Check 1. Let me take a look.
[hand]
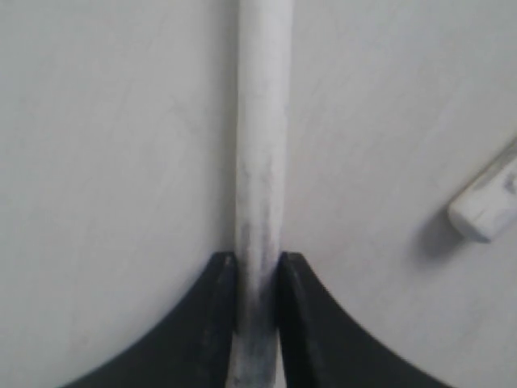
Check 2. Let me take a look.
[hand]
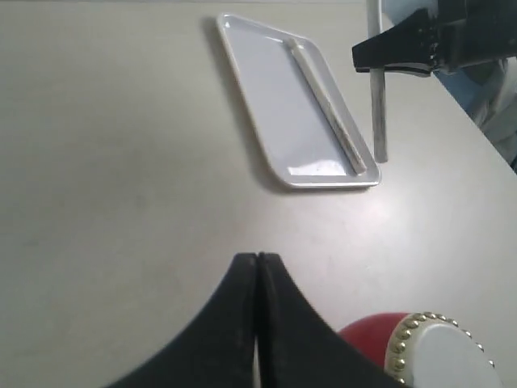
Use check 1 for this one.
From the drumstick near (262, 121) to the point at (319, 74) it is 2.2 cm.
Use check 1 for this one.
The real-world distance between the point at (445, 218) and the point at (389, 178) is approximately 2.2 cm.
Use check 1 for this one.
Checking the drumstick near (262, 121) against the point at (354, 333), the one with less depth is the point at (354, 333).
